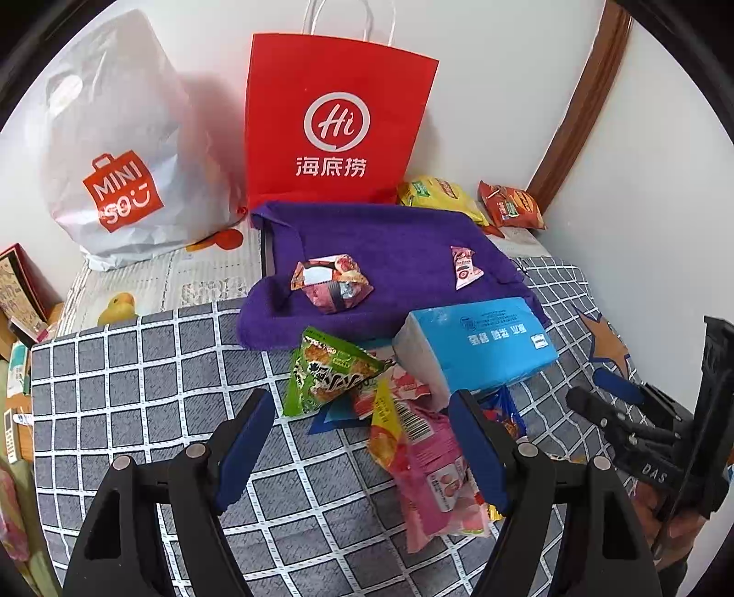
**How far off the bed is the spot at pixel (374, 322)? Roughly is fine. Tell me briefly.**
It's 1 inch up.

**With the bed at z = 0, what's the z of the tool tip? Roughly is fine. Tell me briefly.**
I'd estimate 4 inches.

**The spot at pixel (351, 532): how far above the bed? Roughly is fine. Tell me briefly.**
It's 0 inches up.

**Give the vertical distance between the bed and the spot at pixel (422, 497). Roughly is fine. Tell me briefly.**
Its height is 2 inches.

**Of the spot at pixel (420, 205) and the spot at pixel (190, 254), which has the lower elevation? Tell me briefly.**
The spot at pixel (190, 254) is lower.

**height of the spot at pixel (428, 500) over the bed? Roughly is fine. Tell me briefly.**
Its height is 2 inches.

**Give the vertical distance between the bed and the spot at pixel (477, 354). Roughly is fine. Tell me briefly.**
It's 2 inches up.

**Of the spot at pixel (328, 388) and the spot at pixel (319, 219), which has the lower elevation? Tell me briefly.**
It's the spot at pixel (319, 219).

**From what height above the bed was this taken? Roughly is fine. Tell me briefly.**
The camera is at 9 inches.

